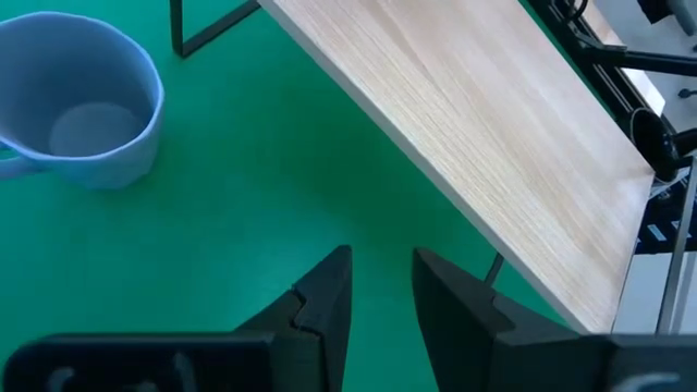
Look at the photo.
distance from fingertips to the lavender mug located at (x=80, y=103)? 0.282m
